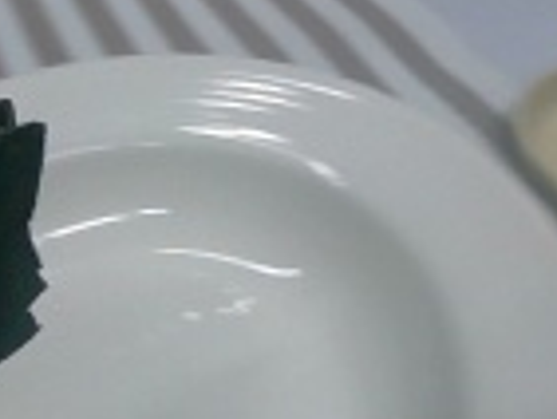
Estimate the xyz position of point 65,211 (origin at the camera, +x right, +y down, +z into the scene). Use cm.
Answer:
(-5.6, 0.0, 23.8)

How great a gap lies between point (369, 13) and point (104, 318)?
0.542ft

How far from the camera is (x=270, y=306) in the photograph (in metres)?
0.22

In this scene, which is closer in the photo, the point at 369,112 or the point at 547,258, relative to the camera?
the point at 547,258

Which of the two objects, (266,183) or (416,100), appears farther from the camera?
(416,100)

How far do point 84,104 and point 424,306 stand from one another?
4.43 inches

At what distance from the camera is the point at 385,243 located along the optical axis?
21.1 cm

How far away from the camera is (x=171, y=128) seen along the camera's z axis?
0.793 feet

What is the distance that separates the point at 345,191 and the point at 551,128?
0.09m

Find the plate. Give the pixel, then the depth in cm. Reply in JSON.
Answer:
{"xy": [211, 326], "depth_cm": 21.8}

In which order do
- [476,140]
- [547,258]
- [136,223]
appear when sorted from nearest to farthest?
[547,258] < [136,223] < [476,140]

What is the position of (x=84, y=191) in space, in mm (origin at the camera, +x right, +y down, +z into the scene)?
(-51, -5, 239)

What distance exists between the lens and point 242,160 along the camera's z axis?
235 millimetres

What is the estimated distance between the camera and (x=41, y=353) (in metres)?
0.22

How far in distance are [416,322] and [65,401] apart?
0.270 ft

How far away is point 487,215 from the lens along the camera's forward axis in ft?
0.67

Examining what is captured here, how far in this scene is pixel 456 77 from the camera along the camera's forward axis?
11.59 inches

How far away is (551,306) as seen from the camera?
182 mm
